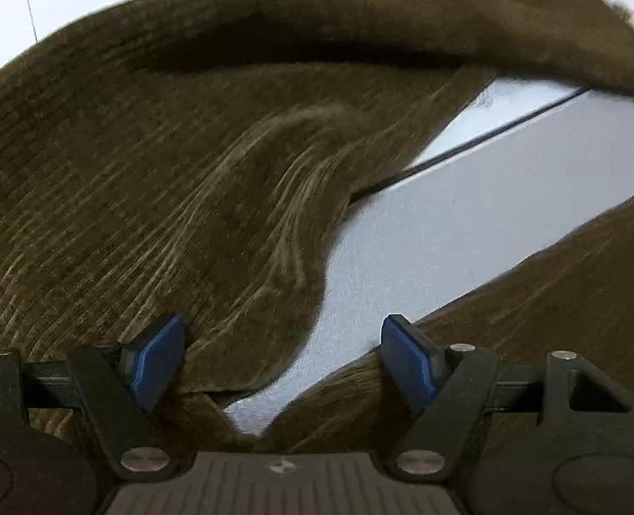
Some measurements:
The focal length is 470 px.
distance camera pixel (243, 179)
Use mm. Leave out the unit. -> 200
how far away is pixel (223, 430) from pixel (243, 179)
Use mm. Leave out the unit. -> 104
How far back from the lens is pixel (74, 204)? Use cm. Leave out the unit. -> 18.0
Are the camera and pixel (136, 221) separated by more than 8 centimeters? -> Yes.
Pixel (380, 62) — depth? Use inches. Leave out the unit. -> 10.3
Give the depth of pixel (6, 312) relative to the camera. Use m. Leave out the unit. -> 0.161
